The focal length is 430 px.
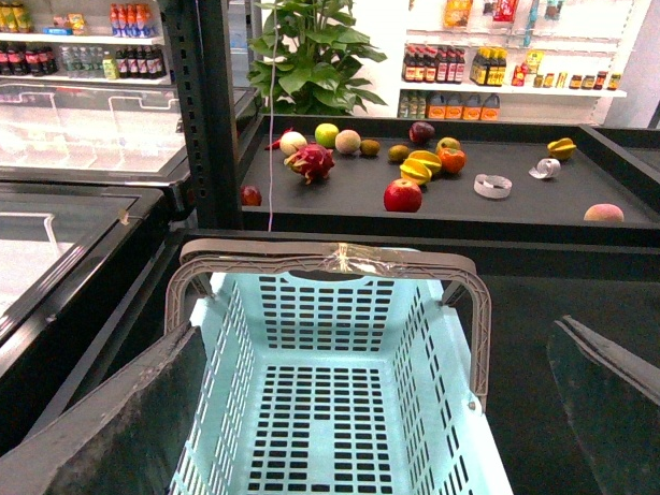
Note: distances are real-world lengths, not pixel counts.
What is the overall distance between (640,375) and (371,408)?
56.8cm

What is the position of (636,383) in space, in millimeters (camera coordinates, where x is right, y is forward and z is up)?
(54, 75, -24)

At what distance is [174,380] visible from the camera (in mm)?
84

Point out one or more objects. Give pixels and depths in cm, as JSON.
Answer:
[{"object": "empty basket", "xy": [321, 309], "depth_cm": 64.2}]

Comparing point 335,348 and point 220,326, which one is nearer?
point 220,326

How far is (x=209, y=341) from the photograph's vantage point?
1.486ft

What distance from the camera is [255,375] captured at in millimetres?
629

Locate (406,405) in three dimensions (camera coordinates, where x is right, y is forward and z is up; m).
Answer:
(0.102, 0.567, -0.210)

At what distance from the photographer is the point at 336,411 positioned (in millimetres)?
600

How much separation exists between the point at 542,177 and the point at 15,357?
4.554 ft

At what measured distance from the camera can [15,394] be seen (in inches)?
18.10

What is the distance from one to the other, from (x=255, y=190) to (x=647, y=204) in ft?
3.618

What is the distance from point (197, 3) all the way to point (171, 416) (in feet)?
2.491

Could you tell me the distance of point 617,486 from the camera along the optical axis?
79mm

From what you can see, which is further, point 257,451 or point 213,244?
point 257,451

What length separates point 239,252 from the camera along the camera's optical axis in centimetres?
37.9

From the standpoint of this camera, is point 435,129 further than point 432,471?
Yes

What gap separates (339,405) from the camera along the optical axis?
0.609 meters
